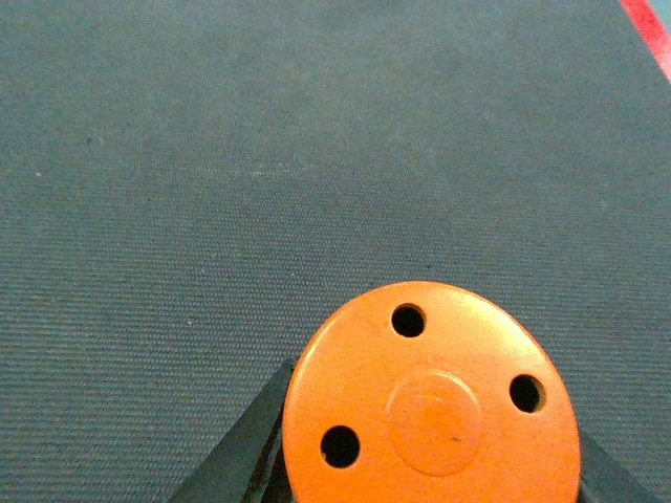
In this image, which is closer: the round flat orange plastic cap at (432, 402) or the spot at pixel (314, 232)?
the round flat orange plastic cap at (432, 402)
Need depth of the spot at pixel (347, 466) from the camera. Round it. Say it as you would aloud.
seven centimetres
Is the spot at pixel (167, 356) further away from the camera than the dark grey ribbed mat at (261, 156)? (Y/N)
N
